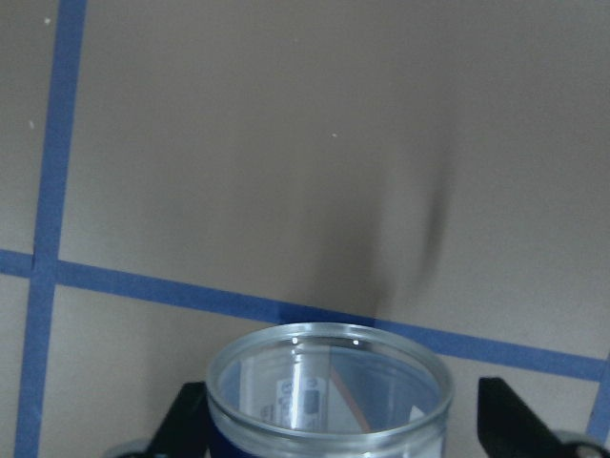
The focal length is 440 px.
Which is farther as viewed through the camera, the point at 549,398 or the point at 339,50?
the point at 549,398

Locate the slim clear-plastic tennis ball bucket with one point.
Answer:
(329, 381)

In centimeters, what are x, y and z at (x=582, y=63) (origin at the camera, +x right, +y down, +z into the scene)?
(10.6, -6.4, 16.8)

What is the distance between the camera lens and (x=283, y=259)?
177 millimetres

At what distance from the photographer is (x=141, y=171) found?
0.17 meters

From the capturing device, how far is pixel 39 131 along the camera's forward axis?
16.9cm

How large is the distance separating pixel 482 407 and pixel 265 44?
14.7 cm

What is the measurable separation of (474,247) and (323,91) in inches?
3.38

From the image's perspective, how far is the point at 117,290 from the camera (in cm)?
17.8

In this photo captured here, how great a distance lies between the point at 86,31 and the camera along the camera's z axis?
164 mm

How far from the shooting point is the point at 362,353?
17.6 centimetres

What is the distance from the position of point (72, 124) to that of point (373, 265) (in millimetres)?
129

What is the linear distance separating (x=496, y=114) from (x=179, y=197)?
127 millimetres

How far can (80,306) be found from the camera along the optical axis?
0.18 m

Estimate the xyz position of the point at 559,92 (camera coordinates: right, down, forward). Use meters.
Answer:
(0.098, -0.053, 0.169)

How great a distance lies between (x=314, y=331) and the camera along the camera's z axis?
6.93 inches
